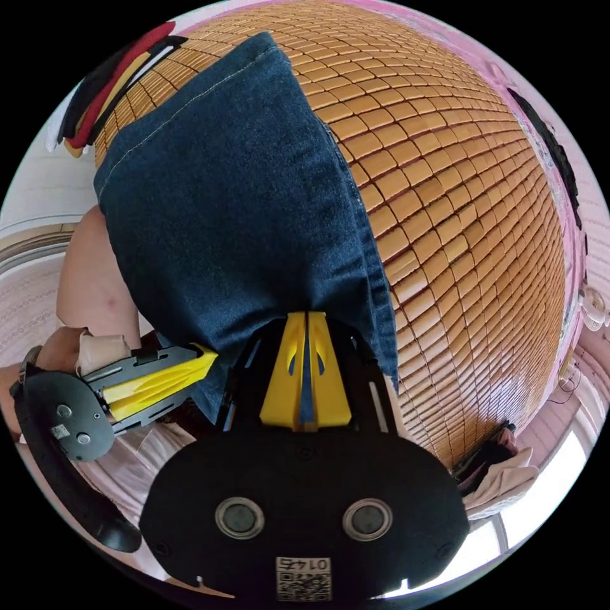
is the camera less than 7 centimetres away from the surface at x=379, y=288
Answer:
nope
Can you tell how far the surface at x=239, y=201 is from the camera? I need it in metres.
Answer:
Looks like 0.121 metres.
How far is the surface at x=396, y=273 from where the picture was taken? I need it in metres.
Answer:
About 0.161 metres.
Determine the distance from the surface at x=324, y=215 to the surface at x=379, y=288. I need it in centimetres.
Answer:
Estimated: 7.9 centimetres.
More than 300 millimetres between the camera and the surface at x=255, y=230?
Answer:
nope
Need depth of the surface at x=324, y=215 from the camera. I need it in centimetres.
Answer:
Looks like 12.5 centimetres.
